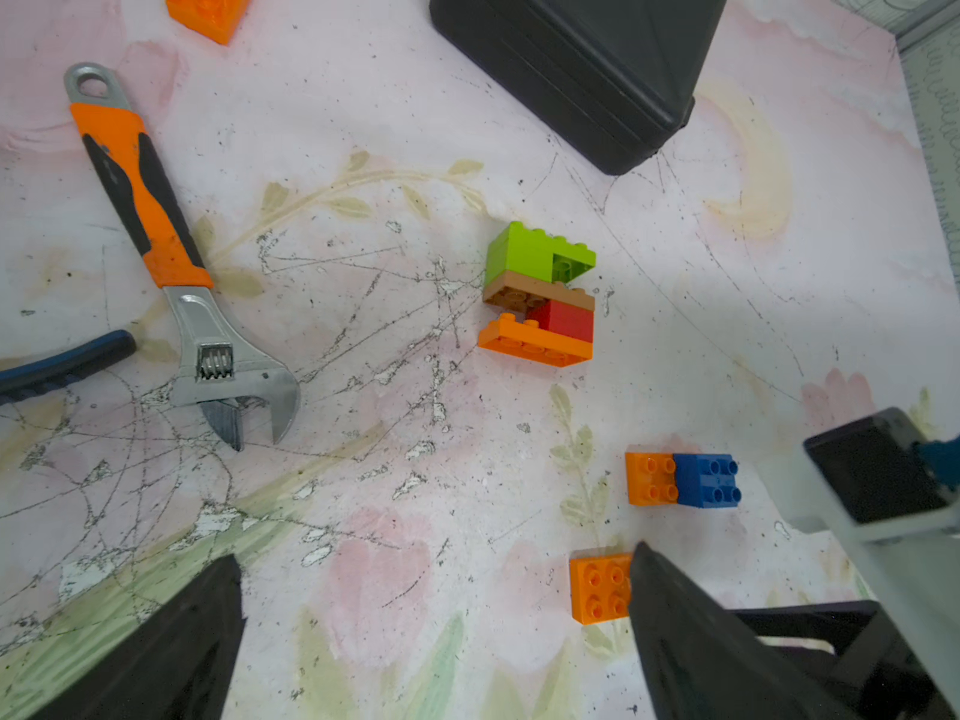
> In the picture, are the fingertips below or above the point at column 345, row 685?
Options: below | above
above
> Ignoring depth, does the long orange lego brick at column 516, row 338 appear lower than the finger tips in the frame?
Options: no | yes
no
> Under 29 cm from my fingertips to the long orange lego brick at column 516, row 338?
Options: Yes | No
Yes
